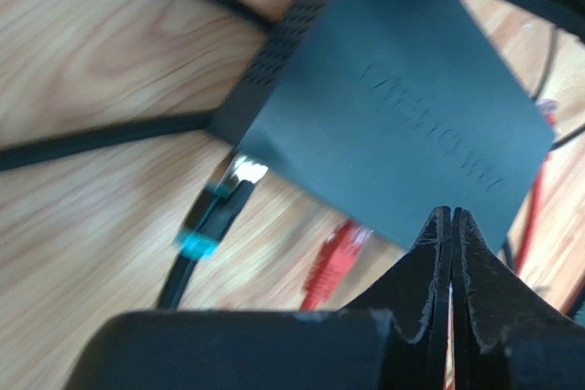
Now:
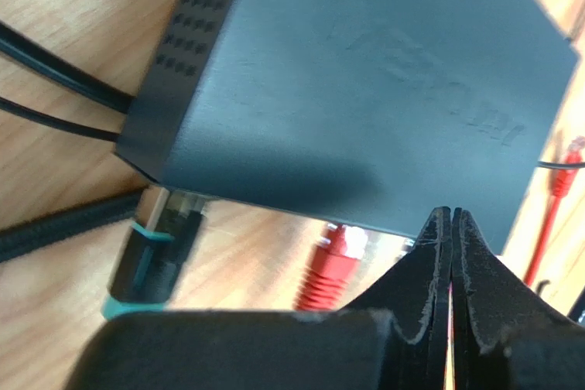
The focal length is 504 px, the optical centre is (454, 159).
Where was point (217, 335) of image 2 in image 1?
on the gripper
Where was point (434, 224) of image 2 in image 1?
on the gripper
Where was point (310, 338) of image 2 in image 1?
on the gripper
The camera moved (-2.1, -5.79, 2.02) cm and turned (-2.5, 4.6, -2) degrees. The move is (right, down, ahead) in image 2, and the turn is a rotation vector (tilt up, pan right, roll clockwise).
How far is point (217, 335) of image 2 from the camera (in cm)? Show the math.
Match in image 1: it moves with the camera, so can't triangulate
Depth ≈ 3.2 cm
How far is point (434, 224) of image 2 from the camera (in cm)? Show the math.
Match in image 1: it moves with the camera, so can't triangulate
Depth ≈ 12.7 cm
